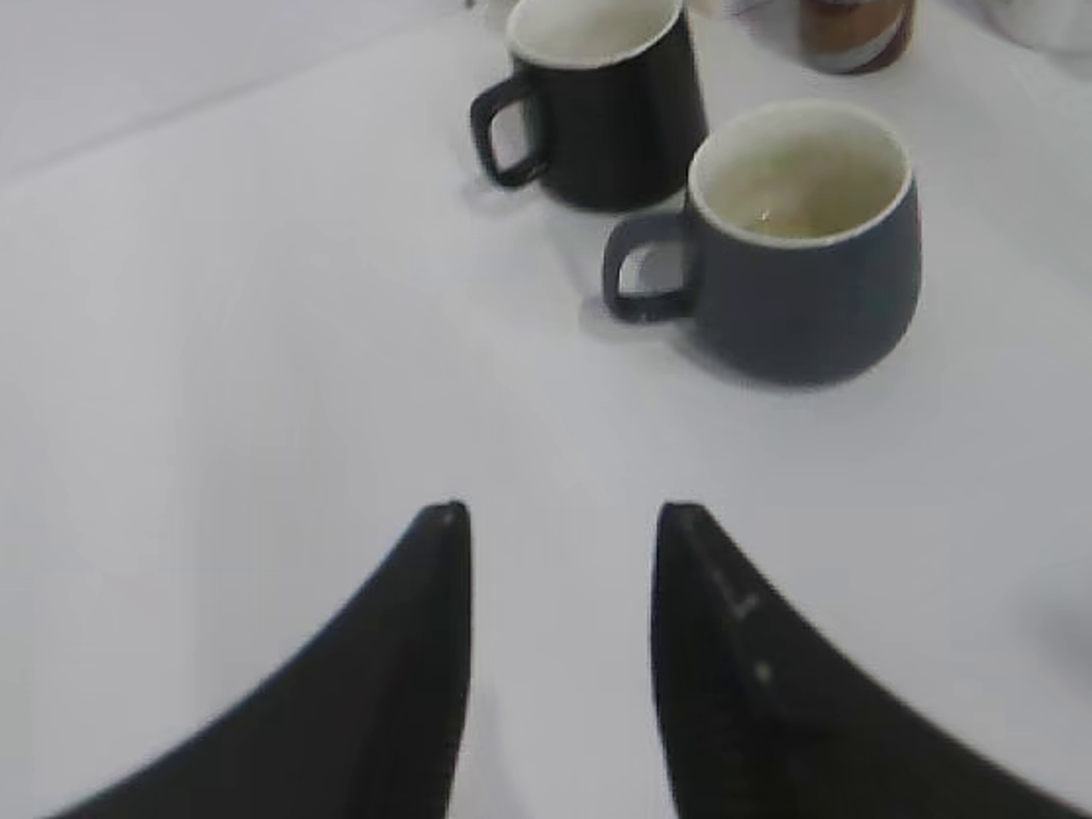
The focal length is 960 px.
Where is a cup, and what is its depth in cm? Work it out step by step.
Position in the image: (834, 310)
Edges: (726, 360), (834, 103)
Apparent span = √((834 − 726)² + (360 − 103)²) = 279 px
Actual span ≈ 10.6 cm
Depth = focal length × actual span / apparent span = 960 × 10.6 / 279 = 36.5 cm
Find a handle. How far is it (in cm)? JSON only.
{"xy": [638, 232], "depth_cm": 36.7}
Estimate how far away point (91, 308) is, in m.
0.497
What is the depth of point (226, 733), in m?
0.072
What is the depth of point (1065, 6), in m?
0.472
